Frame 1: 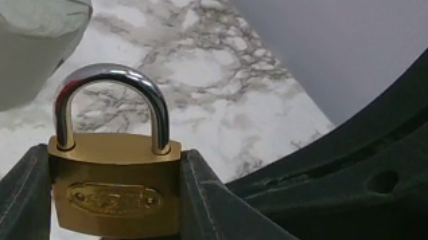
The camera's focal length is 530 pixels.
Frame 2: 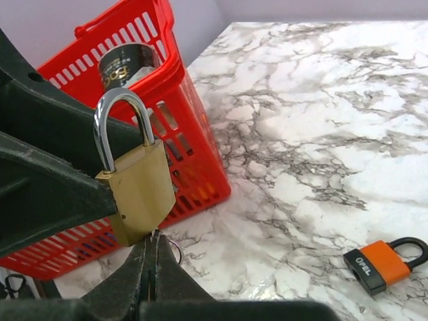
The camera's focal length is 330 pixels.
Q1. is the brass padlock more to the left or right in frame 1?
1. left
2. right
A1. 1.

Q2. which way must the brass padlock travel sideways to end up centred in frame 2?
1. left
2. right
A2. 2.

